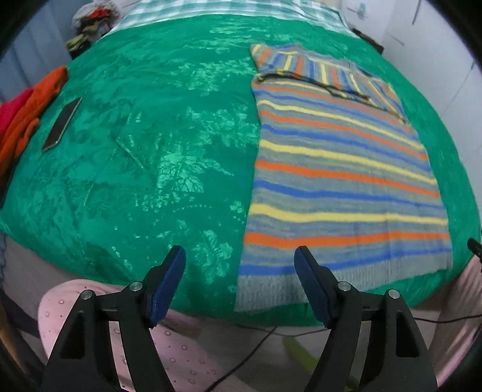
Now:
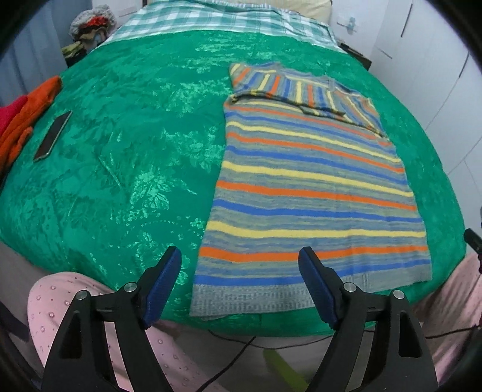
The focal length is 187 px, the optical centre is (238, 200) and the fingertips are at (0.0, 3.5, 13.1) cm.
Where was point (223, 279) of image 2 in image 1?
[270, 268]
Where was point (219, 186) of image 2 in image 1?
[259, 166]
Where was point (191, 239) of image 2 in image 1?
[231, 225]
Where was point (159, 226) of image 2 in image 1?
[194, 211]
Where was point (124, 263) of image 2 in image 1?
[154, 256]
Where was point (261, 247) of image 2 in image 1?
[306, 231]
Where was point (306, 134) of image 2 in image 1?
[338, 115]
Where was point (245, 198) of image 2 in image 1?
[286, 180]
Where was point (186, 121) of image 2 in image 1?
[212, 99]
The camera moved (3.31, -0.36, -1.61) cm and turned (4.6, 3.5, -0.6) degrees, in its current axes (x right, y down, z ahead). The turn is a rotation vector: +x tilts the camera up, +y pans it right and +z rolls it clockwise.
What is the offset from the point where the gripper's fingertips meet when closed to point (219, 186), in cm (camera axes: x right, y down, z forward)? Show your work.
In image 1: (259, 166)
Lens distortion: small
With the camera's turn undone = (259, 166) rotated by (-4.6, -3.5, 0.6) degrees = (248, 182)
Parallax in x = 248 - 219 = 29 px
Pixels from centre = 248 - 238 = 10 px
Depth = (focal length × move right - pixels from centre × move ahead) / parallax = (187 × 3.31 - 10 × (-1.61)) / 29 = (618.97 - (-16.1)) / 29 = 635.07 / 29 = 21.9 cm
Right of the camera = (x - centre x) × depth / focal length = (219 - 238) × 21.9 / 187 = -2.2 cm
Down from the camera = (y - centre y) × depth / focal length = (186 - 200) × 21.9 / 187 = -1.6 cm
Offset = (right, down, depth) - fingertips = (-2.2, -1.6, 21.9) - (0.0, 3.5, 13.1) = (-2.2, -5.1, 8.8) cm
Is that point where the fingertips would close? no
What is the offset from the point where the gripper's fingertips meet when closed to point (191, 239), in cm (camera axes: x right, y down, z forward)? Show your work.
In image 1: (231, 225)
Lens distortion: too large to triangulate
Depth ≈ 19.3 cm
Right of the camera ≈ -5.1 cm
Down from the camera ≈ 4.2 cm
Offset = (right, down, depth) - fingertips = (-5.1, 4.2, 19.3) - (0.0, 3.5, 13.1) = (-5.1, 0.7, 6.2) cm
Is that point where the fingertips would close? no
